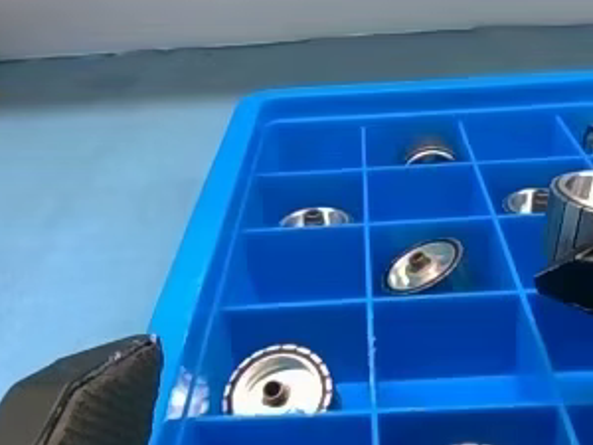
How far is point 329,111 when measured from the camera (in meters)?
0.407

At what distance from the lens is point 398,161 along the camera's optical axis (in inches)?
15.40

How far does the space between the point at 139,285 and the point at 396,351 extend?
141 mm

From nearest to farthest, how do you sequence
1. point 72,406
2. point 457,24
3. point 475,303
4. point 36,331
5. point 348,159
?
point 72,406 → point 475,303 → point 36,331 → point 348,159 → point 457,24

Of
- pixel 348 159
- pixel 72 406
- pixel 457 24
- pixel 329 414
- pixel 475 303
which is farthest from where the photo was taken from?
pixel 457 24

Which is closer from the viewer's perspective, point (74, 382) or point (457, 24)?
point (74, 382)

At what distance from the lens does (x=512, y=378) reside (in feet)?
0.852

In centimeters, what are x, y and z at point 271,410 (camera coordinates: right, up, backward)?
(-0.7, -5.5, -22.9)

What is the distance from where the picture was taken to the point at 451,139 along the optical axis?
1.284 ft

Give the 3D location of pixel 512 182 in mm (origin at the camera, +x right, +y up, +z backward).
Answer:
(95, 17, -342)

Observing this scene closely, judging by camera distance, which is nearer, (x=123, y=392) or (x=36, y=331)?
(x=123, y=392)

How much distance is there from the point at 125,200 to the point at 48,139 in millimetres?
122

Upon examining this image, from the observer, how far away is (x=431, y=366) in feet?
0.867

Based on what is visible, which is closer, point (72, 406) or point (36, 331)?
point (72, 406)

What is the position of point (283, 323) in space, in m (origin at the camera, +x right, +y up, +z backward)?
(-0.004, -0.033, -0.258)

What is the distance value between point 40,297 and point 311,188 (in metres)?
0.128

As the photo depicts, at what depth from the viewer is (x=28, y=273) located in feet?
1.208

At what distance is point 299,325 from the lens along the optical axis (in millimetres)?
258

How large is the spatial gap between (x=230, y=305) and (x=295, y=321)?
1.05 inches

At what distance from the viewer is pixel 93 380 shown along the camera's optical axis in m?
0.084

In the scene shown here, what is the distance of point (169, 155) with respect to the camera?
485 mm

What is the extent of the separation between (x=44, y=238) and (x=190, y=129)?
15.3 cm

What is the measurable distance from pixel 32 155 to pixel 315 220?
0.241 m
